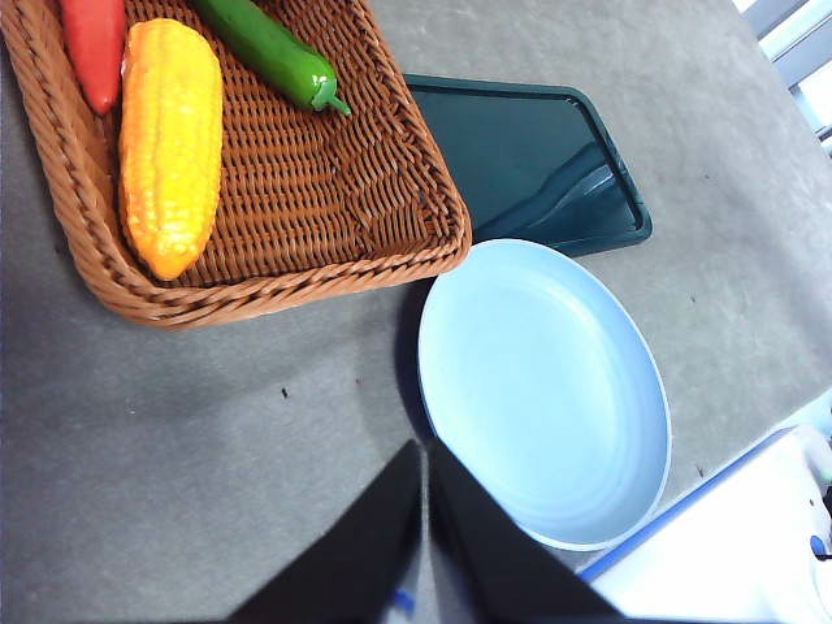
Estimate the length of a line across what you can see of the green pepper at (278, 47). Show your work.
Physical size ≈ 3.1 cm
Endpoints: (258, 74), (291, 32)
Size in the image = √((291 - 258)² + (74 - 32)²) = 53 px
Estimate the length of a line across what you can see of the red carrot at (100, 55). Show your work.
Physical size ≈ 2.4 cm
Endpoints: (71, 58), (122, 53)
Size in the image = √((122 - 71)² + (58 - 53)²) = 51 px
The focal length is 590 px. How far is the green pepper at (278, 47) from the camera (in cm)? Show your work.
Depth = focal length · physical size / size in the image = 590 · 3.1 / 53 = 34.5 cm
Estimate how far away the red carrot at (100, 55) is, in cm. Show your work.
Depth = focal length · physical size / size in the image = 590 · 2.4 / 51 = 27.8 cm
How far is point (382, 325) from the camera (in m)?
0.355
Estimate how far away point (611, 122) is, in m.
0.599
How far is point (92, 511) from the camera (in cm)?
24.5
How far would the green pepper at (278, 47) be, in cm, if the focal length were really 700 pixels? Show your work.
Depth = focal length · physical size / size in the image = 700 · 3.1 / 53 = 40.9 cm
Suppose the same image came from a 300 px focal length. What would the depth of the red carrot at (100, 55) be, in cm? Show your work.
Depth = focal length · physical size / size in the image = 300 · 2.4 / 51 = 14.1 cm
